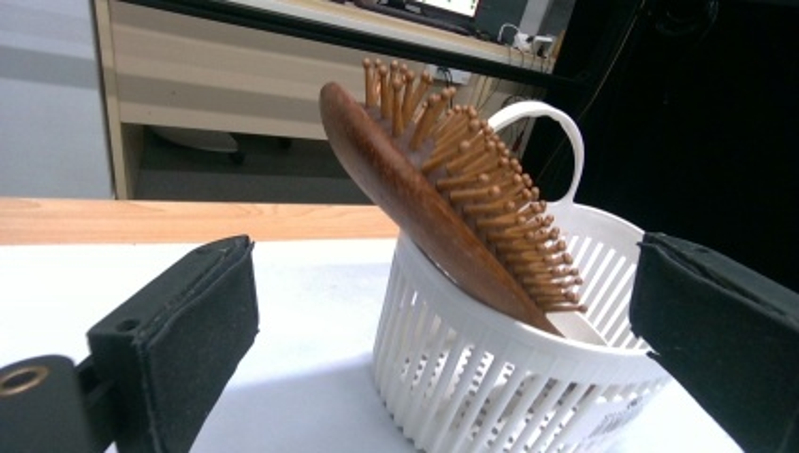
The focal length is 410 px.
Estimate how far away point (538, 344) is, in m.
0.143
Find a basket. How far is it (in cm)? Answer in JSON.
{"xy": [453, 352], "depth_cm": 16.1}
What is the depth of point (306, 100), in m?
1.311
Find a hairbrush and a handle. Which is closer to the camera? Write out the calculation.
Hairbrush: at (423, 155), depth ≈ 11.5 cm
Handle: at (534, 108), depth ≈ 20.7 cm
Depths: 11.5 < 20.7
Answer: hairbrush
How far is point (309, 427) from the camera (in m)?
0.197
